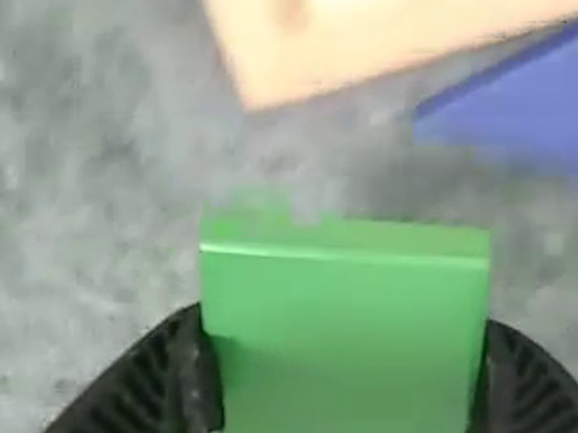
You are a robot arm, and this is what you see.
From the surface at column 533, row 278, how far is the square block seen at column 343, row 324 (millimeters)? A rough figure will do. 53
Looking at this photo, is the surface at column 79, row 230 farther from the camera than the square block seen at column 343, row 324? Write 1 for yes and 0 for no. 1
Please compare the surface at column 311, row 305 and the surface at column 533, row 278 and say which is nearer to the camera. surface at column 311, row 305
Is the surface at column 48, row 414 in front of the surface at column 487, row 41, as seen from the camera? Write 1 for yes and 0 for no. 0
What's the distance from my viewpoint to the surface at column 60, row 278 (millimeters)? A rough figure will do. 162
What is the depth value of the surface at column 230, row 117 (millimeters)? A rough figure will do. 148
